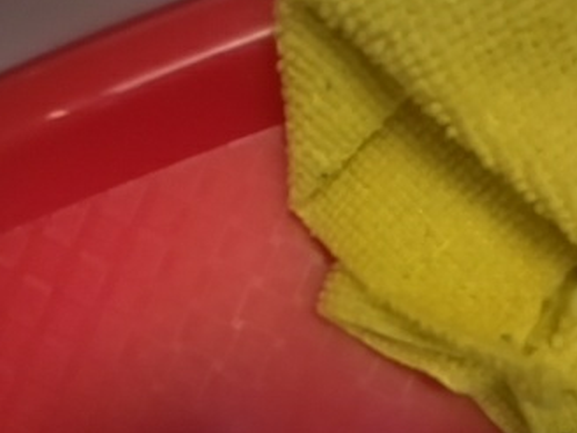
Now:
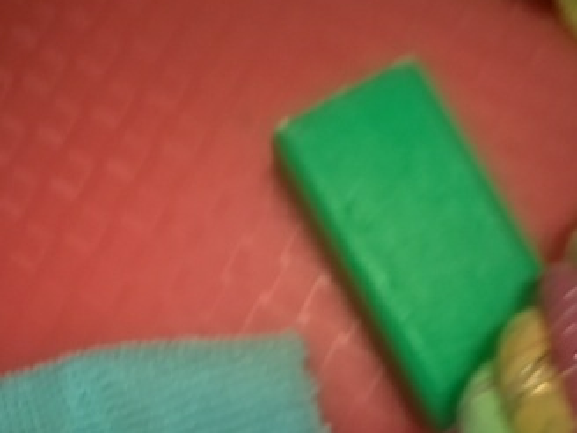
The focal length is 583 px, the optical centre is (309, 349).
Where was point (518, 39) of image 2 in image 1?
[417, 422]
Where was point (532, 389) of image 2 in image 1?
out of view
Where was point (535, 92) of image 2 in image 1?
out of view
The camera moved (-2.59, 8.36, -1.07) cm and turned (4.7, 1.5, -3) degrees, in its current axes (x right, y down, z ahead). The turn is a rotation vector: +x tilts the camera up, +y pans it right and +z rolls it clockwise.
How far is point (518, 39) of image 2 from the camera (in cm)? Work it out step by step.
In image 1: (417, 422)
Lens distortion: too large to triangulate
Depth: about 11.2 cm
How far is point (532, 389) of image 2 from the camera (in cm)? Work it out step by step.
In image 1: out of view, so can't triangulate
Depth: about 7.8 cm
